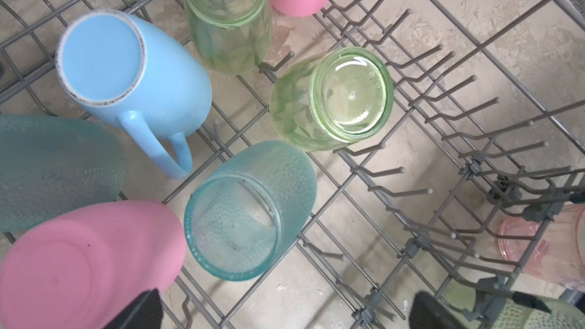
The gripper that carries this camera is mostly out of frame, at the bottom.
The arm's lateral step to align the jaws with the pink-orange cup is 268mm to the right.
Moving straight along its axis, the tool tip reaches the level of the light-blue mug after 115mm.
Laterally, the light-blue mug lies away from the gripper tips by 86mm to the left.
